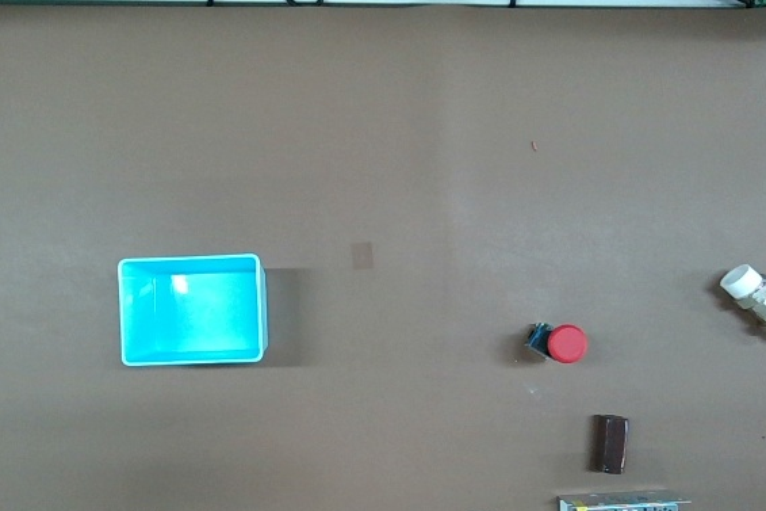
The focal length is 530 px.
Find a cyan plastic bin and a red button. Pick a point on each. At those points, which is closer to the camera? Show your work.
Cyan plastic bin: at (190, 309), depth ≈ 60.2 cm
Red button: at (566, 343), depth ≈ 52.7 cm
Compare the depths: 52.7 < 60.2
Closer: red button
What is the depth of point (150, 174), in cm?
59.5
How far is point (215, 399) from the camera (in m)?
0.603
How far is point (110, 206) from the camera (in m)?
0.598
